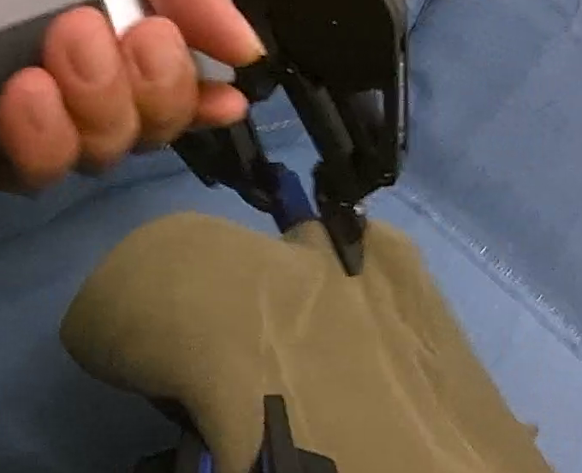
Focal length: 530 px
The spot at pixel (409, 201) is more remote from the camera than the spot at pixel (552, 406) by 7.0 inches.
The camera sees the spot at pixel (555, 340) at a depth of 20.5 inches.
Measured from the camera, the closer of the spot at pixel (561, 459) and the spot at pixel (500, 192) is the spot at pixel (561, 459).
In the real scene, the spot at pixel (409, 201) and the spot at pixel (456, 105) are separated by 4.9 inches, point to point.
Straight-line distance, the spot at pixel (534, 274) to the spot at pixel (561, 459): 9.8 inches.
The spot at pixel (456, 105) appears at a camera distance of 22.2 inches.
